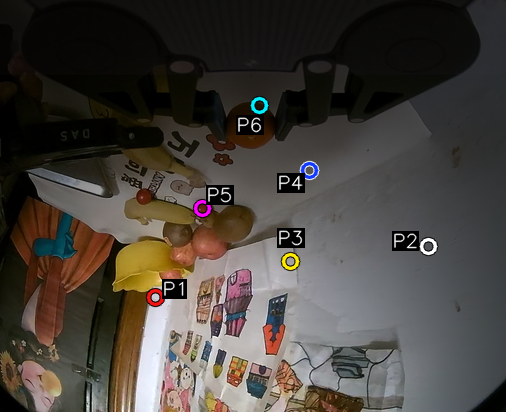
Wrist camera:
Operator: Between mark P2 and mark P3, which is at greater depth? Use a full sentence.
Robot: Given mark P2 and mark P3, the farther one from the lens is mark P3.
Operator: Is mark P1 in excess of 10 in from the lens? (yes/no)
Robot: Yes
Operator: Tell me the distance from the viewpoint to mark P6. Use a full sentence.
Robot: From the viewpoint of this photo, mark P6 is 5.4 in away.
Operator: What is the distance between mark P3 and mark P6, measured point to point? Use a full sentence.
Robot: As the crow flies, mark P3 to mark P6 is 7.8 in.
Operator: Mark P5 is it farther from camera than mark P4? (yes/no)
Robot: Yes
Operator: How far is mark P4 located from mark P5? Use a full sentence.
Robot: The actual distance between mark P4 and mark P5 is close to 6.6 in.
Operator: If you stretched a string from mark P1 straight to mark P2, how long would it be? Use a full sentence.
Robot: The vector from mark P1 to mark P2 has a length of 29.7 in.
